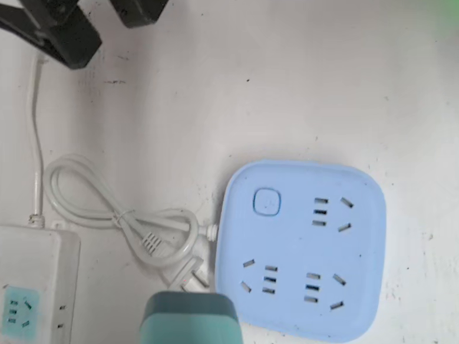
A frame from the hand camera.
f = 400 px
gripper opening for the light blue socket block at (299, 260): 9.7 centimetres
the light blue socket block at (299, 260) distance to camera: 23.8 centimetres
